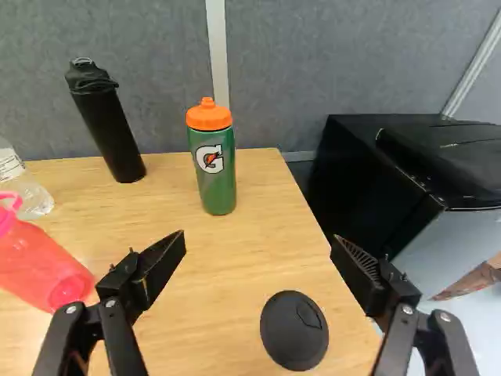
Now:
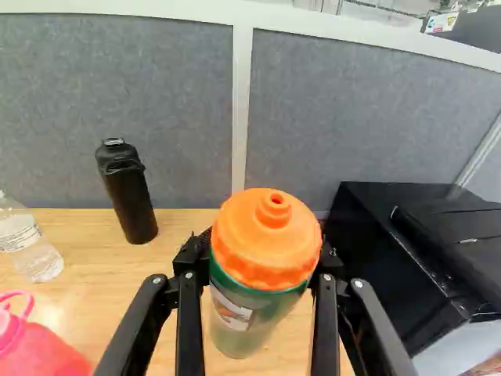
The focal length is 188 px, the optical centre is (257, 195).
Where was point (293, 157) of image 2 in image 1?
[278, 89]
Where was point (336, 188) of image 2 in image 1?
[324, 123]
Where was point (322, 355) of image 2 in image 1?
on the gripper
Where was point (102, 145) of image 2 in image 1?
[71, 66]
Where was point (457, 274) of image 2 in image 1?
[437, 173]
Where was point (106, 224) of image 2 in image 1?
[94, 169]
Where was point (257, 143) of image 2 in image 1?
[238, 72]
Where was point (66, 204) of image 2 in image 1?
[48, 157]
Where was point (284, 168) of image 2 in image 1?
[270, 102]
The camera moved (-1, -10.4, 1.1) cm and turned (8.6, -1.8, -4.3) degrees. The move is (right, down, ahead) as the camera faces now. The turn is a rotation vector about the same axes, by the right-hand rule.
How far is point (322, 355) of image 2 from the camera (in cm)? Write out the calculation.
Match in image 1: it moves with the camera, so can't triangulate
Depth ≈ 8.2 cm
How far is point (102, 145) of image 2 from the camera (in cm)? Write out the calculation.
Match in image 1: (71, 66)
Lens distortion: too large to triangulate
Depth ≈ 34.5 cm
